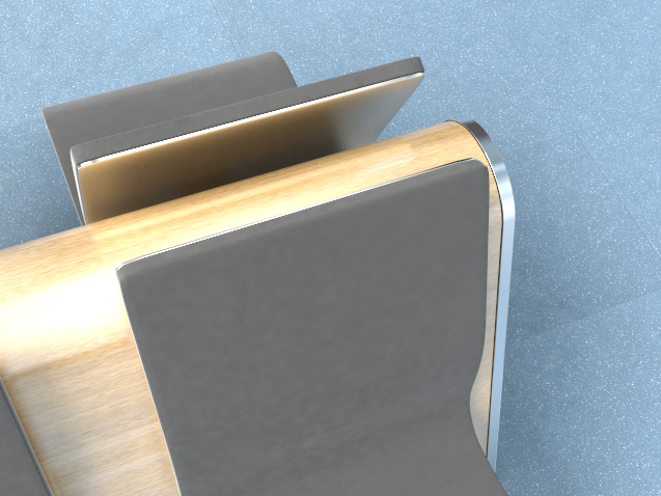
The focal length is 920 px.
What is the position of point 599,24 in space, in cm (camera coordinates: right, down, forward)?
(77, -64, 266)

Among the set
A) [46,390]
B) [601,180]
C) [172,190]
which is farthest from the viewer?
[601,180]

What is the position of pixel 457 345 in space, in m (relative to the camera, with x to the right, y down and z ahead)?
(0.19, 0.14, 1.36)

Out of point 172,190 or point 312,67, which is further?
point 312,67

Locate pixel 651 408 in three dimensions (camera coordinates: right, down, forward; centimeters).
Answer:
(71, 36, 200)

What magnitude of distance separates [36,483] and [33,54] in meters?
1.55

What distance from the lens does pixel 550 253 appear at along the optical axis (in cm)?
221

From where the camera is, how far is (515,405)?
78.2 inches

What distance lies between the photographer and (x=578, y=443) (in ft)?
6.38

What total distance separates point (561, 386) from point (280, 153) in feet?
3.11

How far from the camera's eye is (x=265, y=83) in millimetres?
1897

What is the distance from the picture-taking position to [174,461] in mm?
1259

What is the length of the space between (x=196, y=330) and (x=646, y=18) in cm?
204

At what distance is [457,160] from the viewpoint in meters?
1.33

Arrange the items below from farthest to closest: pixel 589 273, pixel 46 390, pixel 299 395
pixel 589 273
pixel 299 395
pixel 46 390

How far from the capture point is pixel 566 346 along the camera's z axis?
2076 mm

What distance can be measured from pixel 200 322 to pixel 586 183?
4.82ft

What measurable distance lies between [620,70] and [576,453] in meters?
1.16

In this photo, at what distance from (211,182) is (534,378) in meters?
0.94

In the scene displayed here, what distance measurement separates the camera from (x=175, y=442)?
1235 millimetres

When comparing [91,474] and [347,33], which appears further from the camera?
[347,33]

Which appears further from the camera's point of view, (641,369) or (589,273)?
(589,273)

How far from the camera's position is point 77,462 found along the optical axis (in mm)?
1285
